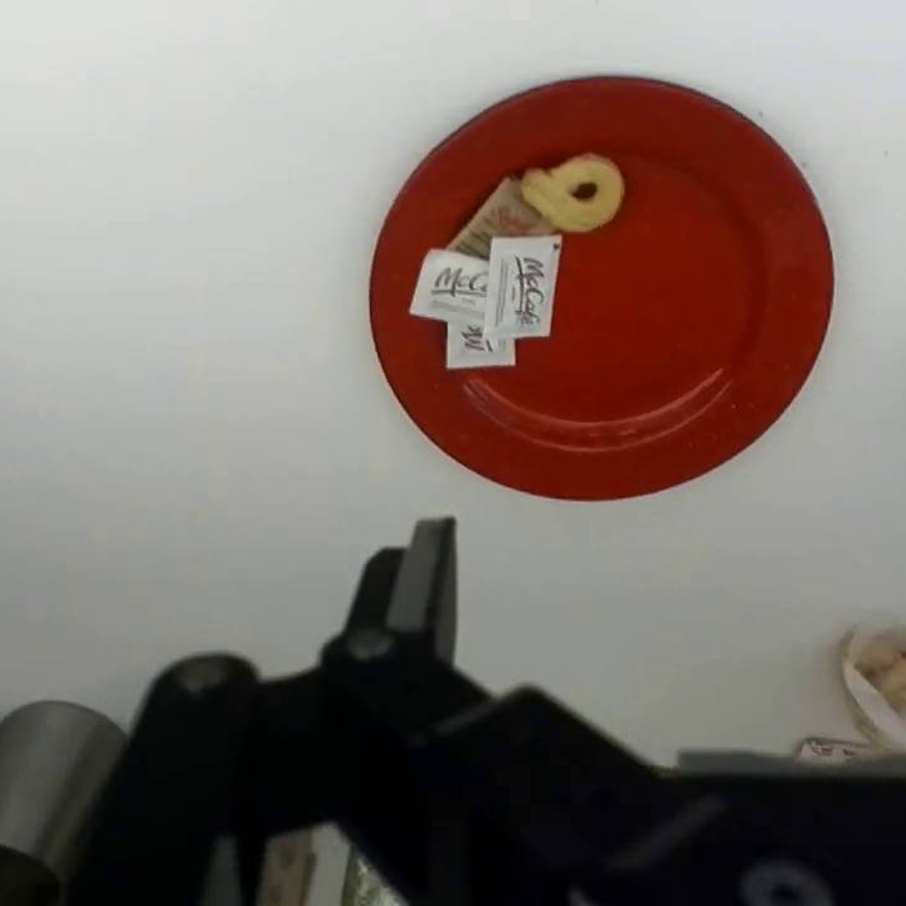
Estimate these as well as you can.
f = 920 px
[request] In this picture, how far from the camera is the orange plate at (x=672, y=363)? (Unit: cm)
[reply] Depth: 56.6cm.
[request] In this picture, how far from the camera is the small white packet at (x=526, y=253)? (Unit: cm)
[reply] Depth: 52.5cm.
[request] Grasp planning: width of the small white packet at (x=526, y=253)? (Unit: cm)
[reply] About 3.8cm.
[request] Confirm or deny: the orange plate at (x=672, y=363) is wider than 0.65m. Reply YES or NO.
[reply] NO
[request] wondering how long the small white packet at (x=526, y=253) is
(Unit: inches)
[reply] About 2.4in.
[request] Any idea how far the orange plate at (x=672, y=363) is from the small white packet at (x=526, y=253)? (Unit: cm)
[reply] About 11.4cm apart.
